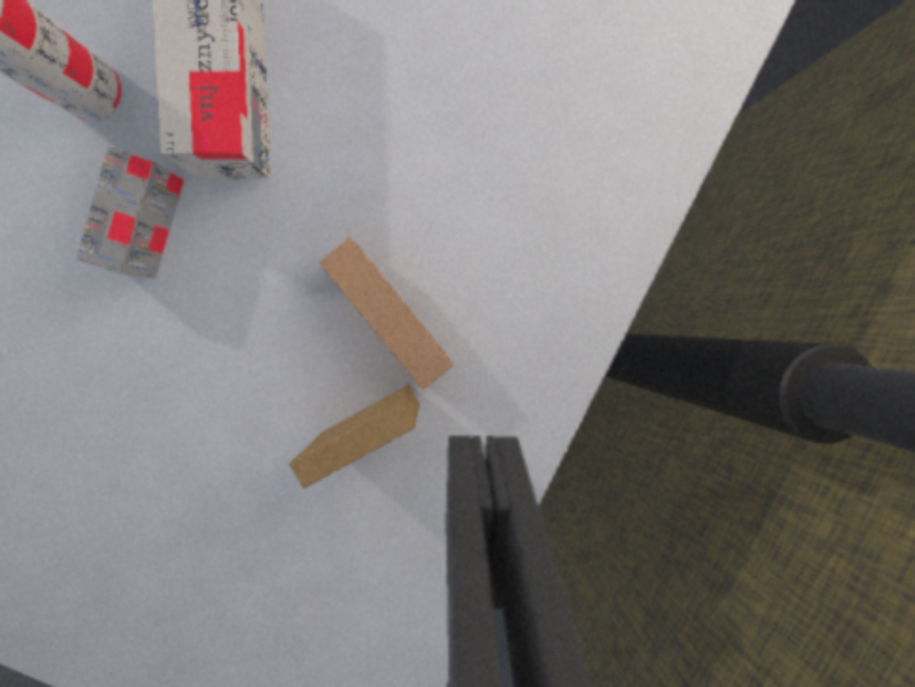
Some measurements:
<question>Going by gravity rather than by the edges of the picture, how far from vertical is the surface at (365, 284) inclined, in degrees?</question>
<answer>90</answer>
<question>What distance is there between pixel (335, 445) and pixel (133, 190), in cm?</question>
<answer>25.6</answer>
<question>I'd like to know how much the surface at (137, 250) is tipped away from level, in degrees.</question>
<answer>89</answer>
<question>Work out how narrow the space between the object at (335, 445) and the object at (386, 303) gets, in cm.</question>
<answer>1.0</answer>
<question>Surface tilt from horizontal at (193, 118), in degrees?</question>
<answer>0</answer>
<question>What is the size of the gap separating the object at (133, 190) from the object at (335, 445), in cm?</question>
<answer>19.9</answer>
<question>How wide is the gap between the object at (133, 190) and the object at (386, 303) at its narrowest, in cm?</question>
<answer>14.1</answer>
